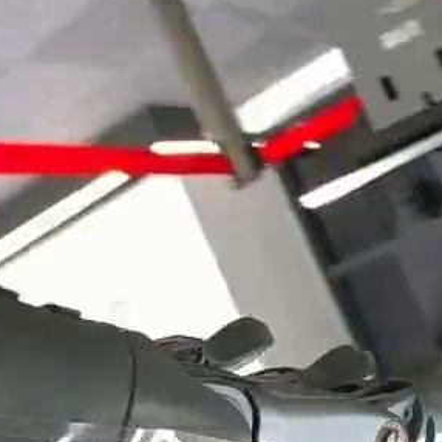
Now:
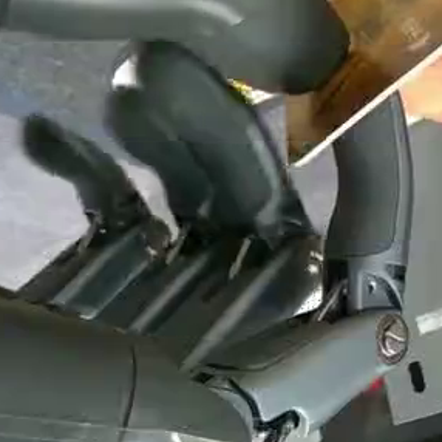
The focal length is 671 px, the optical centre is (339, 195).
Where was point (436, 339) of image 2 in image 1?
[401, 51]
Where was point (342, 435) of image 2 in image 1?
[328, 151]
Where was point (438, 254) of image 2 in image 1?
out of view
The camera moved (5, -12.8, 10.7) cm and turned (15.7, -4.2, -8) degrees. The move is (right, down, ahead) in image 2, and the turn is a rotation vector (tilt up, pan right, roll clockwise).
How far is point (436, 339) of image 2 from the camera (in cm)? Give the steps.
In image 1: (401, 51)
Lens distortion: small
Without the rotation = (401, 51) rotated by (-15.7, 4.2, 8) degrees = (456, 249)
Parallax in y = 249 - 339 = -90 px
Pixels from centre = 249 - 195 = 54 px
Depth = (focal length * move down - pixels from centre * move ahead) / parallax = (671 * (-12.8) - 54 * 10.7) / (-90) = (-8588.8 - 577.8) / (-90) = -9166.6 / (-90) = 101.9 cm
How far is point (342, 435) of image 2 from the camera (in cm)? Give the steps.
In image 1: (328, 151)
Lens distortion: small
Without the rotation = (328, 151) rotated by (-15.7, 4.2, 8) degrees = (371, 339)
Parallax in y = 339 - 435 = -96 px
Pixels from centre = 339 - 195 = 144 px
Depth = (focal length * move down - pixels from centre * move ahead) / parallax = (671 * (-12.8) - 144 * 10.7) / (-96) = (-8588.8 - 1540.8) / (-96) = -10129.6 / (-96) = 105.5 cm
